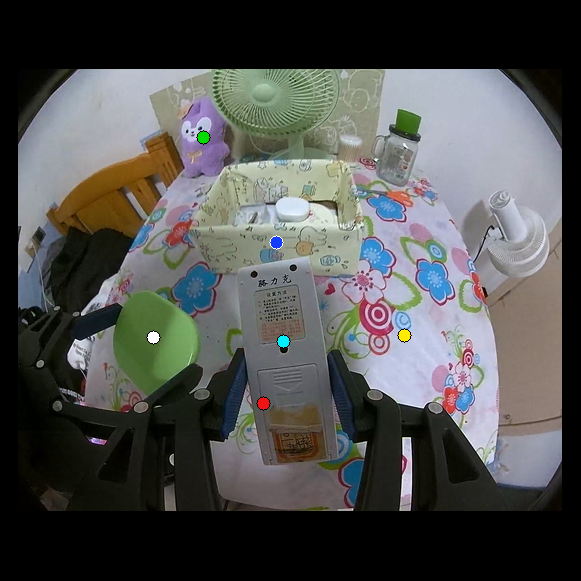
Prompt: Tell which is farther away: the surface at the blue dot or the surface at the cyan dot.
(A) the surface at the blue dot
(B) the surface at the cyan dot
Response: A

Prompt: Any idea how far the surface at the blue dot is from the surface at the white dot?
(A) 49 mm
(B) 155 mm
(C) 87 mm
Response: B

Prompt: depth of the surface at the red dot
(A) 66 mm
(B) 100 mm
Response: B

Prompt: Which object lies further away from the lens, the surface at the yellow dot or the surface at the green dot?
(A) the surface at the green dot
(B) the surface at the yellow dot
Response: A

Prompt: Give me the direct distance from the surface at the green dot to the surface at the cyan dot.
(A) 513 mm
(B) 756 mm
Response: A

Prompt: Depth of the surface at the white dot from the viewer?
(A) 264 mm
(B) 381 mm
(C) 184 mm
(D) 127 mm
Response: D

